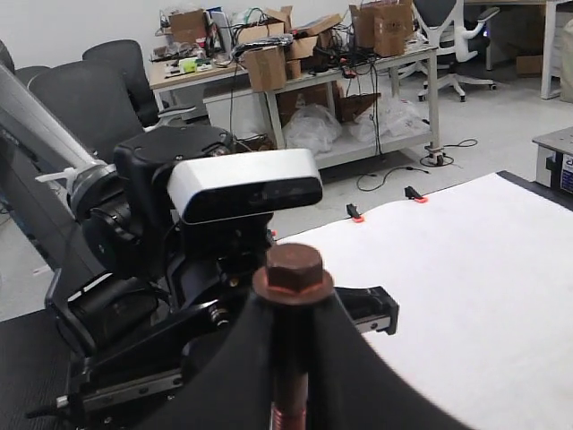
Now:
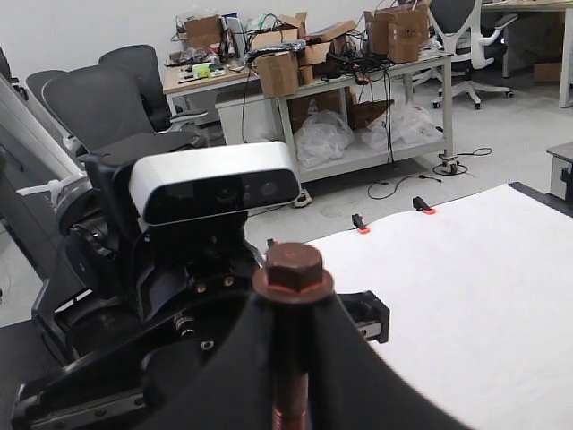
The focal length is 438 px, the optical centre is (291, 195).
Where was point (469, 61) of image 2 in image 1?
[453, 54]
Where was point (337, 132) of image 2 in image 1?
[326, 125]
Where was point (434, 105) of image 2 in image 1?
[419, 98]
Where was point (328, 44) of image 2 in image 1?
[314, 38]
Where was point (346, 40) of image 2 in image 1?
[333, 34]
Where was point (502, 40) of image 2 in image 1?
[485, 33]
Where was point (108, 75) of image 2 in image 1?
[94, 71]
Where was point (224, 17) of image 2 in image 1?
[208, 11]
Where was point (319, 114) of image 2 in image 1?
[306, 107]
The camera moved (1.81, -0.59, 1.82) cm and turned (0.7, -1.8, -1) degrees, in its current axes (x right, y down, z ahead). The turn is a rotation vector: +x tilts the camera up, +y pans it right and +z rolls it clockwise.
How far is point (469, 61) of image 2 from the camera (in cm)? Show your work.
In image 1: (453, 54)
Lens distortion: small
Corrected for the turn = (453, 54) rotated by (-0.7, 1.8, 1) degrees = (471, 61)
Shift in x = 471 - 469 = 2 px, too small to triangulate
Estimated depth ~ 349.8 cm
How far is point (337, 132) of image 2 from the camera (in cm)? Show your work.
In image 1: (326, 125)
Lens distortion: small
Corrected for the turn = (326, 125) rotated by (-0.7, 1.8, 1) degrees = (341, 131)
Shift in x = 341 - 337 = 4 px, too small to triangulate
Estimated depth ~ 251.6 cm
